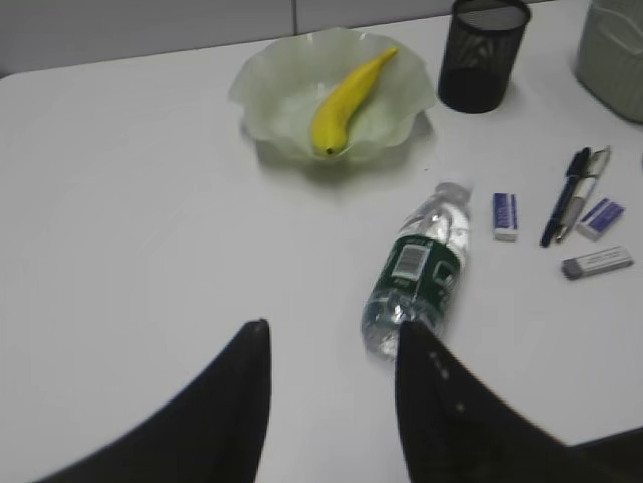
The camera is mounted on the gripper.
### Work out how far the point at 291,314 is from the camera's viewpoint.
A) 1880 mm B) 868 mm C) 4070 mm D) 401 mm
D)

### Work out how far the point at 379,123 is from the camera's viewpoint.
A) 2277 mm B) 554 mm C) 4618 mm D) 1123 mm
B)

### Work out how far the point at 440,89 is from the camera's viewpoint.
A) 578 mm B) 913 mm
A)

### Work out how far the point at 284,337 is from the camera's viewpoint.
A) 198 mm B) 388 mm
B)

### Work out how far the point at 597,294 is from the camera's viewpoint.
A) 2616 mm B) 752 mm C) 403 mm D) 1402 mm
C)

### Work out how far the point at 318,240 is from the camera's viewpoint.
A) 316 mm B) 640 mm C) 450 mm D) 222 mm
C)

